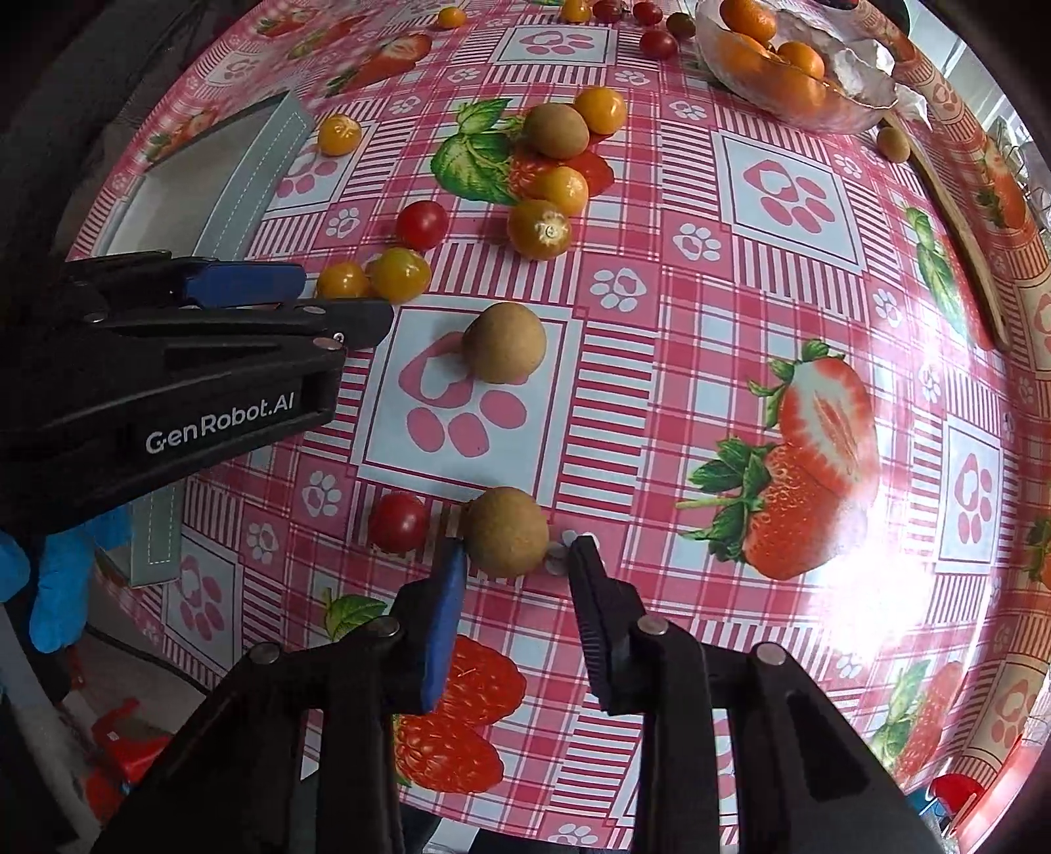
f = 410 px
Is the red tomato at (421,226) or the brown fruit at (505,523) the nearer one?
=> brown fruit
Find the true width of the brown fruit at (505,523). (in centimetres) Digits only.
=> 2.4
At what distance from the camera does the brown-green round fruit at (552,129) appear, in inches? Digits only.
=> 4.9
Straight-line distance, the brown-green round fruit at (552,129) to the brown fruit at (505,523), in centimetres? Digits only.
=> 15.1
